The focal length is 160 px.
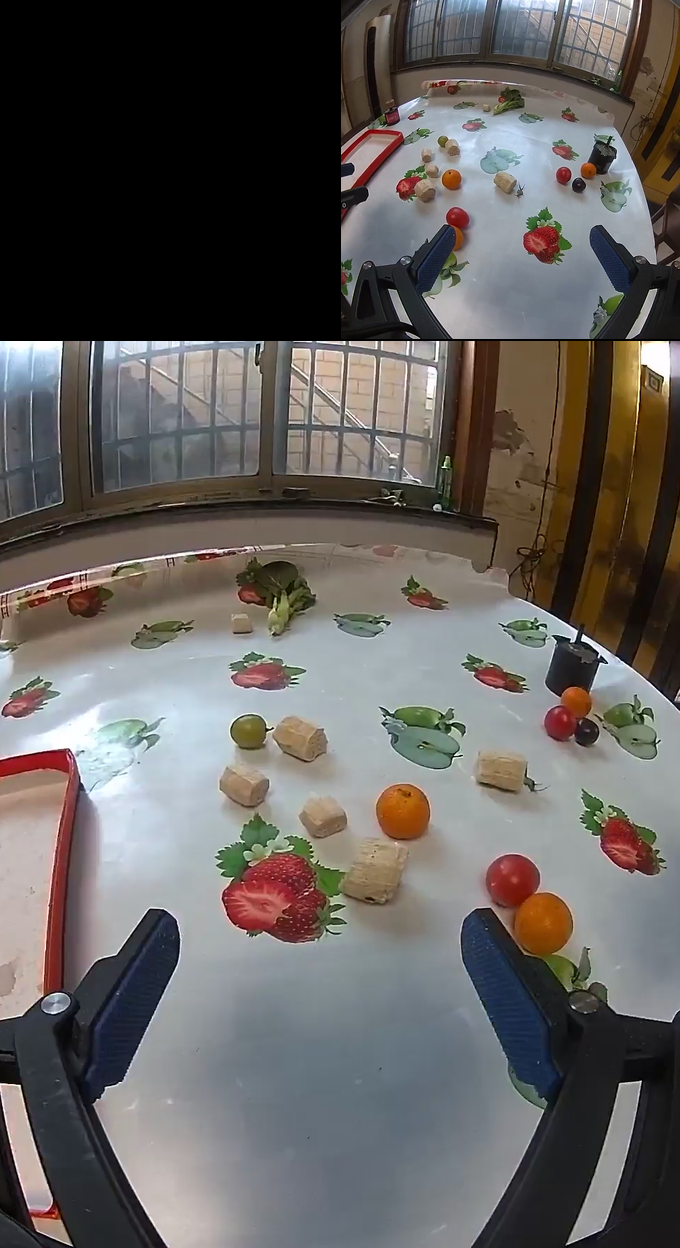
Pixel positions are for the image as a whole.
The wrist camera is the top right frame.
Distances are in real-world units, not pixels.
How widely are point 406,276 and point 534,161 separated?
1.073ft

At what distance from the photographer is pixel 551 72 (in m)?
1.093

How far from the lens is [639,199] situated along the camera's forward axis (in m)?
0.245

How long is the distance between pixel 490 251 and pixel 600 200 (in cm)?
23.4

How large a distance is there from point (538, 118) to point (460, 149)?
0.302 meters

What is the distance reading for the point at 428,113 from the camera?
1.695 feet

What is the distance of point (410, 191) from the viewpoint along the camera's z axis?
0.847ft

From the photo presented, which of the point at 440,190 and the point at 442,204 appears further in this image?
the point at 440,190

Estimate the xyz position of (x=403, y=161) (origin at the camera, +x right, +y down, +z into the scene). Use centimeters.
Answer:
(-25.4, -2.3, 31.7)

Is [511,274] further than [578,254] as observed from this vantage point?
No

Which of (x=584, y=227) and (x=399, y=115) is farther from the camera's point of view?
(x=399, y=115)

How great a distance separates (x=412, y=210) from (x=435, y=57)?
1.870 m

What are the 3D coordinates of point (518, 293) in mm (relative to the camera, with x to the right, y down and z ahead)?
(7, 154, 156)

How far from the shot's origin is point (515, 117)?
51.8 cm

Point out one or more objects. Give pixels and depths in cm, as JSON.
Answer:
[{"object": "green fruit", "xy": [442, 141], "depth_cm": 35.1}, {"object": "red tomato", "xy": [457, 217], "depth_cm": 20.8}, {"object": "orange", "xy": [588, 170], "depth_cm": 31.1}, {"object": "red-rimmed tray", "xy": [387, 148], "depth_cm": 30.6}, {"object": "dark plum", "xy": [578, 184], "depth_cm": 28.7}, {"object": "leafy vegetable", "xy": [508, 103], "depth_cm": 55.6}]

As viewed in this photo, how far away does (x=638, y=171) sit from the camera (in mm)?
1081

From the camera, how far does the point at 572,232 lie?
8.97 inches

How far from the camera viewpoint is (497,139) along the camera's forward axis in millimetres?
403
